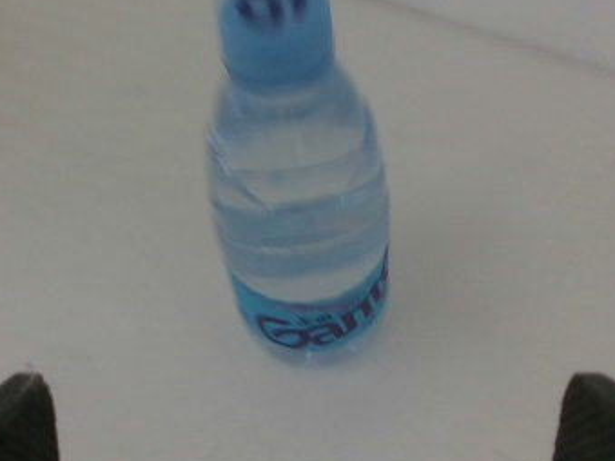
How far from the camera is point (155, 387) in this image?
339mm

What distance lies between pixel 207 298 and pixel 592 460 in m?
0.27

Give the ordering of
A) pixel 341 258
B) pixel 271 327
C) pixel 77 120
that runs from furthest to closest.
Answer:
pixel 77 120
pixel 271 327
pixel 341 258

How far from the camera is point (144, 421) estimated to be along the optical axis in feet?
1.09

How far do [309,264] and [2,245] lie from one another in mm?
175

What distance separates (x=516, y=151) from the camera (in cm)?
39.9

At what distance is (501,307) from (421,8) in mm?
182

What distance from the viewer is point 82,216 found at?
1.286 feet

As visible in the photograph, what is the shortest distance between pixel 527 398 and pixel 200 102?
22.0cm

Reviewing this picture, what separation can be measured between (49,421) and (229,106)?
0.15 metres

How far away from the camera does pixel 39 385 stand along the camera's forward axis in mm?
110

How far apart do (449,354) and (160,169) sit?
0.17 m

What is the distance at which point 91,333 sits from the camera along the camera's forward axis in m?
0.36

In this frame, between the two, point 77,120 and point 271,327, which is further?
point 77,120

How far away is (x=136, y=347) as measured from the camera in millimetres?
350

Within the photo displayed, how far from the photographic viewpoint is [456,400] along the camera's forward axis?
0.33 meters

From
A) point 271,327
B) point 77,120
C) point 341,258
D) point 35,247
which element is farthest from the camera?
point 77,120

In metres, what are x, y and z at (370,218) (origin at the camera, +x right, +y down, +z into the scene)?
(0.022, -0.004, 0.292)

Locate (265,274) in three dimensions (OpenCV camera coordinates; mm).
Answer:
(-15, 16, 295)

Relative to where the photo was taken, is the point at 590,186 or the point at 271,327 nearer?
the point at 271,327

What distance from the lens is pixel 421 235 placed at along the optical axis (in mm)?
375

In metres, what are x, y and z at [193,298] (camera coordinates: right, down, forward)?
(-0.051, 0.030, 0.362)

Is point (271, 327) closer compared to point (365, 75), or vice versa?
point (271, 327)
